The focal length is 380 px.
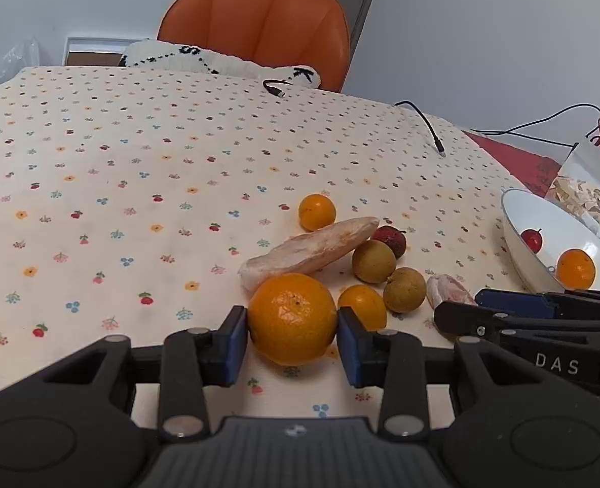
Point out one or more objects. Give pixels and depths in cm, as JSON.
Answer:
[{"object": "flowery cloth", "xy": [95, 201], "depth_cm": 21.5}]

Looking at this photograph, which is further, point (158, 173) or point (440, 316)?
point (158, 173)

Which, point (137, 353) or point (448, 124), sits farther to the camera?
point (448, 124)

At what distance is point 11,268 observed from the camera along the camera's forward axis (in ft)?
0.507

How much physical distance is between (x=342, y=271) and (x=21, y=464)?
8.10 inches

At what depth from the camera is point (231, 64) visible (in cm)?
78.5

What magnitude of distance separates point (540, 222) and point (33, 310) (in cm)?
44.8

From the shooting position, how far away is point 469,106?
1134mm

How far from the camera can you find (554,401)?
5.9cm

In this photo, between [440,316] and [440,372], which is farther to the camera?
[440,316]

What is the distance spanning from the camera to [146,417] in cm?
12.8

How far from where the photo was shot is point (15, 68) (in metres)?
1.003

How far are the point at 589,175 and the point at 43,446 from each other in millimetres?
617

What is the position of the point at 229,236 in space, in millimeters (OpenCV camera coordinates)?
(-43, -4, 228)

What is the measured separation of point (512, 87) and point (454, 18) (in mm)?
394

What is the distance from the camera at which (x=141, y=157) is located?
0.269 meters

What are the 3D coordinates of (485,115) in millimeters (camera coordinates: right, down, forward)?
(607, -411, 1075)

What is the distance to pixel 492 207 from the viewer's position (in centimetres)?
39.6
